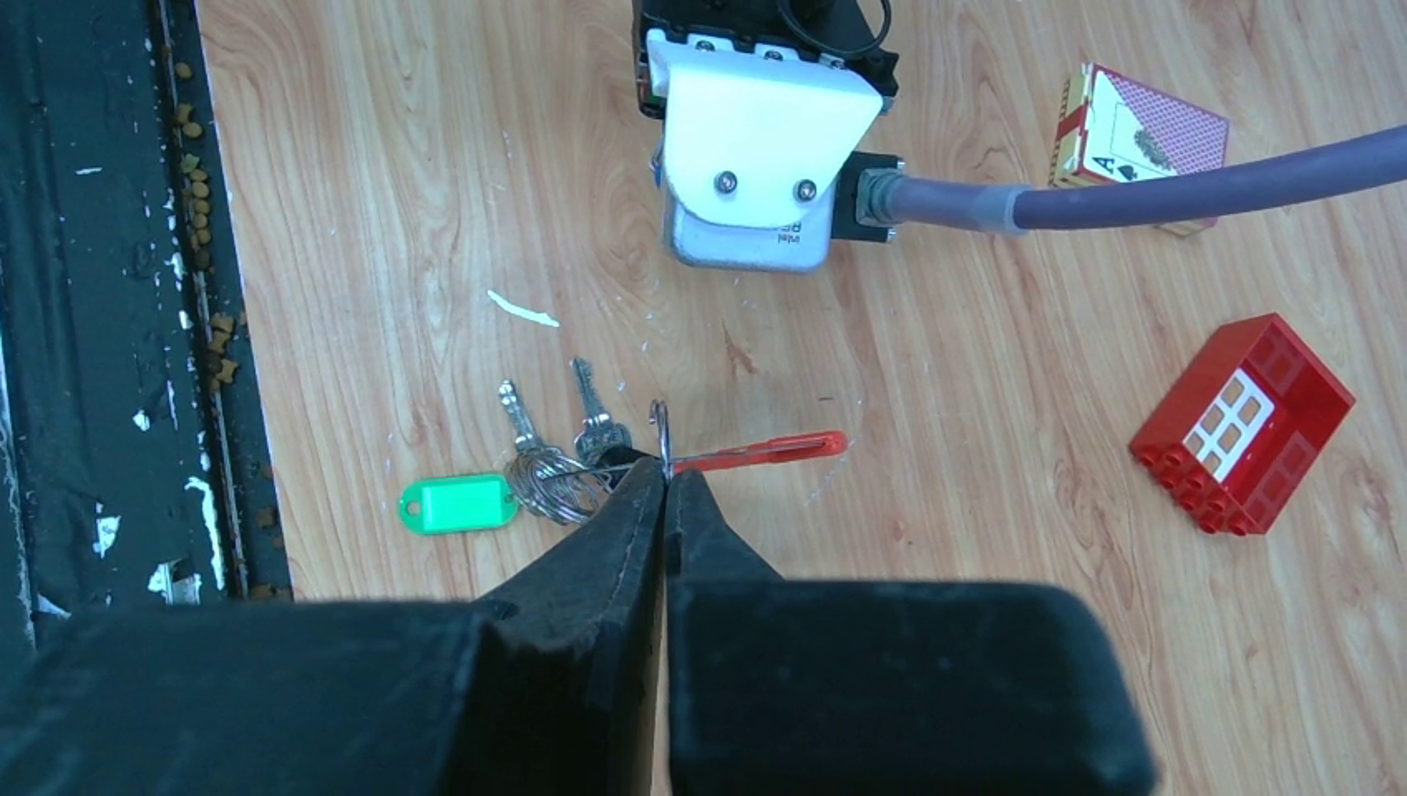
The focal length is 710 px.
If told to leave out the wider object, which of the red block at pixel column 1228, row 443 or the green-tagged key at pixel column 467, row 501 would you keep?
the green-tagged key
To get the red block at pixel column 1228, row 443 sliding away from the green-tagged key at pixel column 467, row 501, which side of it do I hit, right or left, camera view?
left
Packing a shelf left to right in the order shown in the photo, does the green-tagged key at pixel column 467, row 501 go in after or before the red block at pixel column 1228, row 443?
before
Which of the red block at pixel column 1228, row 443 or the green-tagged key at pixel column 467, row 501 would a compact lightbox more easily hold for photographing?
the green-tagged key
